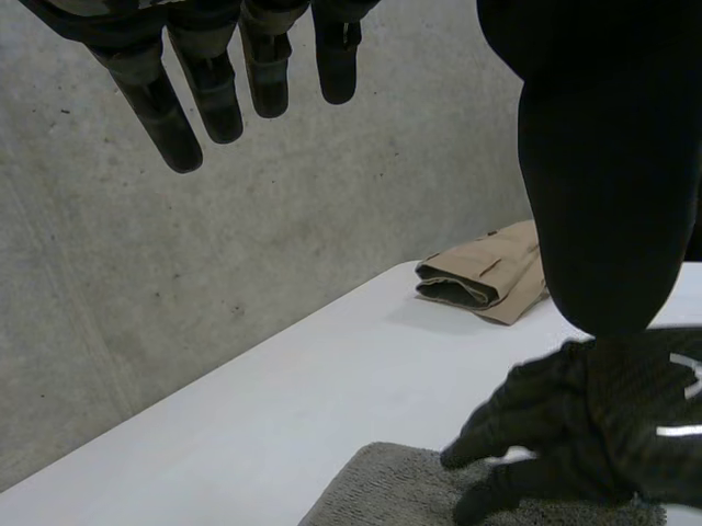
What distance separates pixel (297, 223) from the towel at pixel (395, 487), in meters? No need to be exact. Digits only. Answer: 0.56
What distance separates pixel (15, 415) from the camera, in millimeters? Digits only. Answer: 532
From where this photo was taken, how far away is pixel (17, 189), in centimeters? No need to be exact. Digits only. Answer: 53
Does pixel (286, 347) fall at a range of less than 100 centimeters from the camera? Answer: yep
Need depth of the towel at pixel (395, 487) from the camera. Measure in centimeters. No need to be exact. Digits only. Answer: 34
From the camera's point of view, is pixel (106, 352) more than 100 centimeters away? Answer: nope
